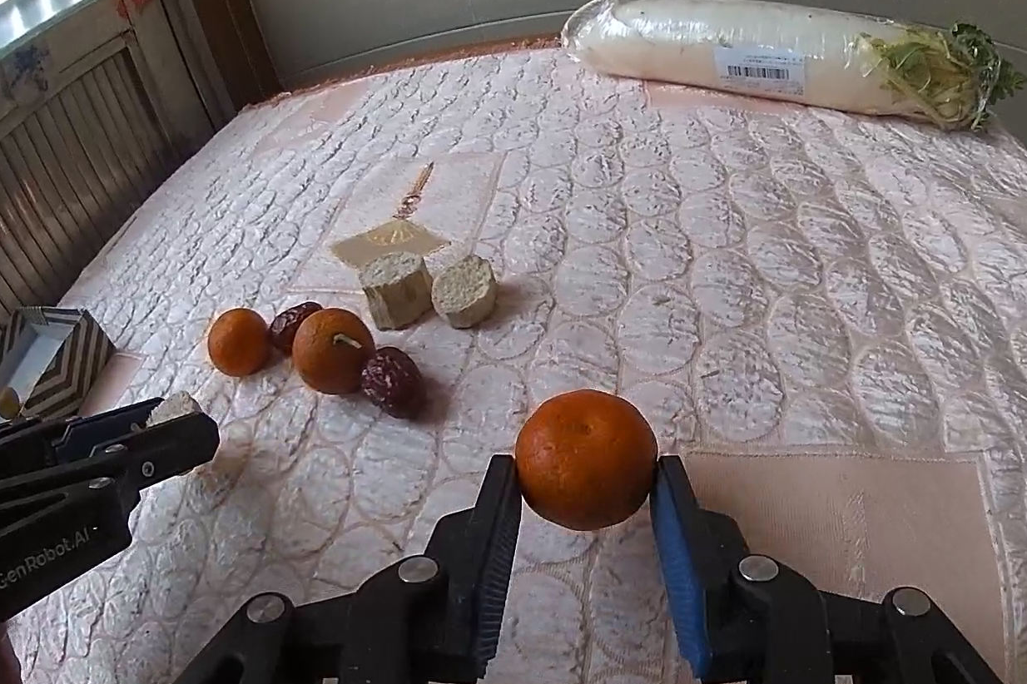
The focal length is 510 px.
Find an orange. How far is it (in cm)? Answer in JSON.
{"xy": [587, 451], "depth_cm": 10.8}
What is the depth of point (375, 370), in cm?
17.2
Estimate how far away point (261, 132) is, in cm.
44.8
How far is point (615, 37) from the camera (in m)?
0.32
